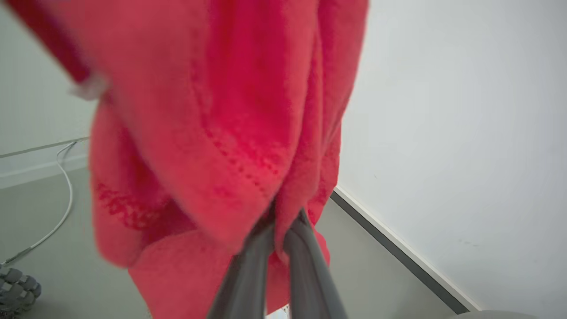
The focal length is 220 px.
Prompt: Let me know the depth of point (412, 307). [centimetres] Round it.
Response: 59

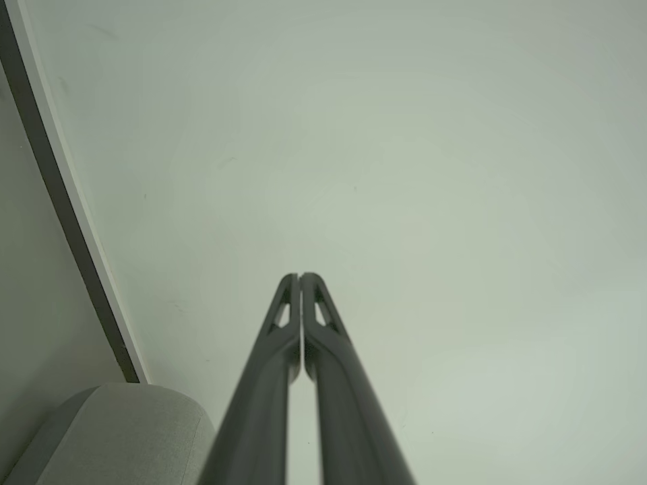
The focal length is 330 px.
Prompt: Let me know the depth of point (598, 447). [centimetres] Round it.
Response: 112

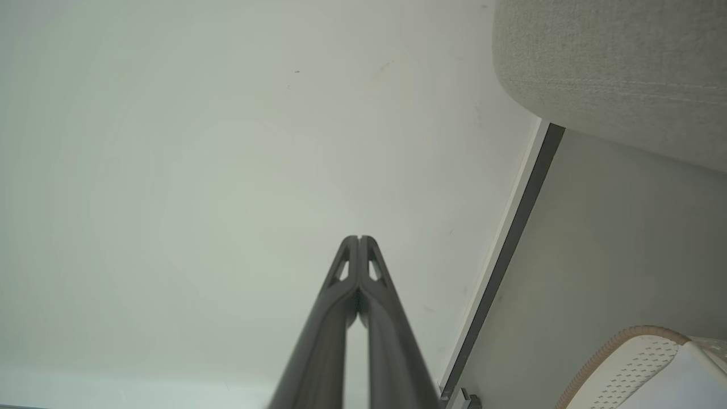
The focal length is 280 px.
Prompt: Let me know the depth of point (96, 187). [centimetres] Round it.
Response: 61

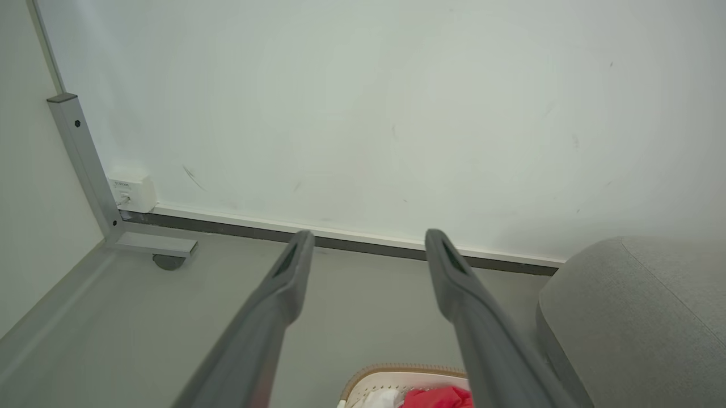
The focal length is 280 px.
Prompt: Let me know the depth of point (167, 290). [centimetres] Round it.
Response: 61

